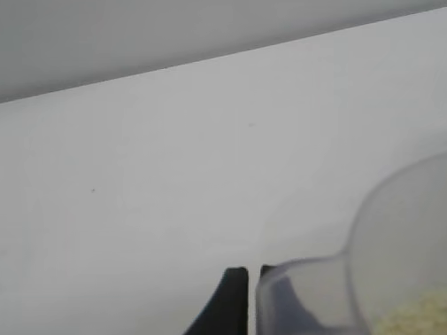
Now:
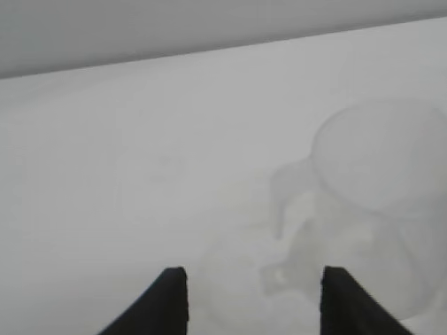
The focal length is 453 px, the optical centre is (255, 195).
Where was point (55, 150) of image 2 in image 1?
out of view
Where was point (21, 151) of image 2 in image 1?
out of view
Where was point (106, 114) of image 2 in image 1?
out of view
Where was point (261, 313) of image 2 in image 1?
out of view
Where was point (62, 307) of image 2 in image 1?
out of view
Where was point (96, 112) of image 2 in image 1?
out of view
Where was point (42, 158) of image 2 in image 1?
out of view
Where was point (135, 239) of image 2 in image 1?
out of view
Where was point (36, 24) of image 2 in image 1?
out of view
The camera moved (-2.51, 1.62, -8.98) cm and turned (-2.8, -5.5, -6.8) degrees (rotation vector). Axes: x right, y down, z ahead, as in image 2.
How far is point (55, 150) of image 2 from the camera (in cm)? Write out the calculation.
Same point in image 1: out of view, so can't triangulate
Depth: about 30.6 cm
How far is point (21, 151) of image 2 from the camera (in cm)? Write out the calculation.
Same point in image 1: out of view, so can't triangulate
Depth: about 30.7 cm
